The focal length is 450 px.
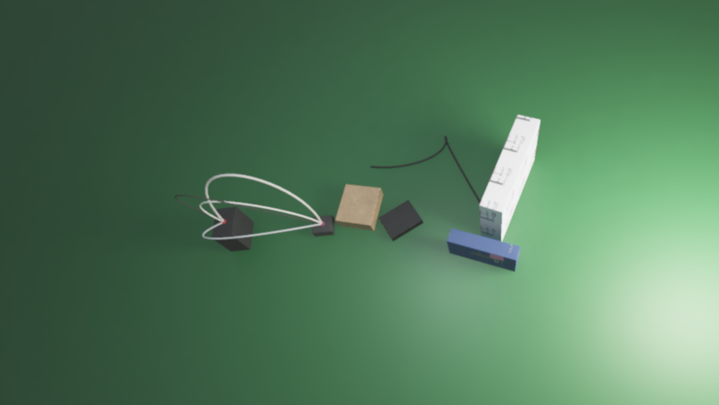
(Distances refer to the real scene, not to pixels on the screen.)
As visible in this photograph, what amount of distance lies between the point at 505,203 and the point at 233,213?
78.2cm

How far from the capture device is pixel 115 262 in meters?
1.536

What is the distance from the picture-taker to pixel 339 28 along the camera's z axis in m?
1.766

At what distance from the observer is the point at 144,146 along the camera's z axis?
69.04 inches

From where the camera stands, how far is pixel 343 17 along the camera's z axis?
1.790 metres

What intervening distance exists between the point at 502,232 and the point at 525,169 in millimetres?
178

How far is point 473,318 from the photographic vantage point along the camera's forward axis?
1.152m

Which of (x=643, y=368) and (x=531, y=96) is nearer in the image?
(x=643, y=368)

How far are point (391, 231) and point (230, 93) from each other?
91.5cm

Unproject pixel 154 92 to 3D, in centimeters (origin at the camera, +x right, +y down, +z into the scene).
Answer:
(-86.2, -46.1, 188.5)

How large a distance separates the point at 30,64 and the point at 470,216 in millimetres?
2295

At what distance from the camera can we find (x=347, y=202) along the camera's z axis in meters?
1.352

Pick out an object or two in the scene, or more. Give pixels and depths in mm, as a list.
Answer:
- box (509, 177): 1086 mm

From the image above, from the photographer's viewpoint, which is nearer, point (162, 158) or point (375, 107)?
point (375, 107)

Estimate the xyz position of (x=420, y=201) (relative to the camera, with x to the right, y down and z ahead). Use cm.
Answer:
(18.3, -0.4, 133.9)

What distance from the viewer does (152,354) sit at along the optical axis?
134.3cm

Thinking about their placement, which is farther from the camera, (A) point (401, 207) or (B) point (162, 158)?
(B) point (162, 158)

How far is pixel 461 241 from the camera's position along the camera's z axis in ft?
3.788
